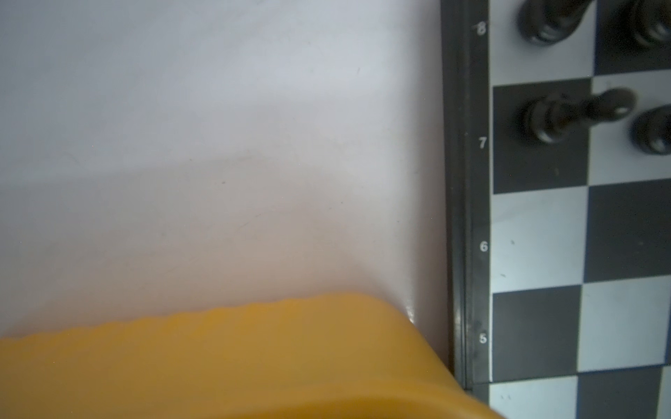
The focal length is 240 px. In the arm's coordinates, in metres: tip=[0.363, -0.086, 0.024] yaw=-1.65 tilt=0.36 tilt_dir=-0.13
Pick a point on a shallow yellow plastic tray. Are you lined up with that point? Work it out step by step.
Shallow yellow plastic tray: at (350, 332)
Where the gripper would land: (329, 315)
Offset right in the picture ≈ 0.006 m
Offset up in the picture ≈ 0.016 m, after correcting for the viewing angle (in raw pixels, the point is below the landing spot)
Picture right, in the arm's axes = (cos(yaw), sin(yaw)) = (cos(-1.65), sin(-1.65)) = (-0.079, -0.997)
Picture up, in the arm's axes = (-sin(yaw), cos(yaw)) = (0.997, -0.079)
Move = offset right × picture right + offset up × picture up = 0.006 × (-0.079, -0.997) + 0.016 × (0.997, -0.079) = (0.015, -0.007) m
Target = tip + move = (0.363, -0.086) + (0.015, -0.007) = (0.378, -0.093) m
Distance to move = √(0.015² + (-0.007)²) = 0.017 m
Lined up (within 0.02 m)? 0.017 < 0.02, so yes
